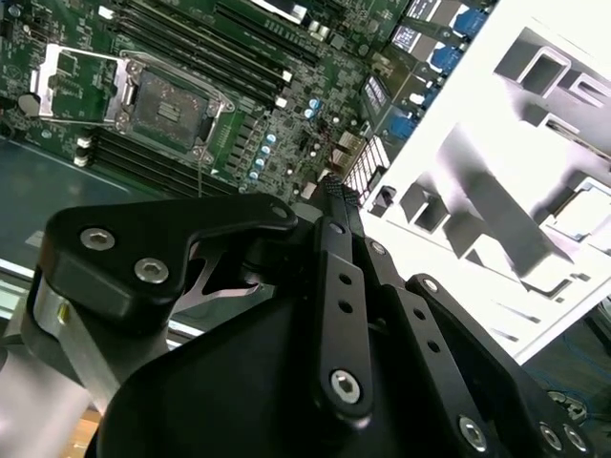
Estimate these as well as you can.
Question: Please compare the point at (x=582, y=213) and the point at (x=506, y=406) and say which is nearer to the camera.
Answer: The point at (x=506, y=406)

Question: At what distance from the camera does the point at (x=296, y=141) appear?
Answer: Roughly 349 mm

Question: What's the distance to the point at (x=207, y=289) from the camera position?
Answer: Roughly 103 mm

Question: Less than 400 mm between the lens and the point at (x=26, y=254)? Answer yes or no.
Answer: Yes

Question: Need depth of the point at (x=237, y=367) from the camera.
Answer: Roughly 66 mm

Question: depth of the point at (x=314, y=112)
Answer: Roughly 333 mm

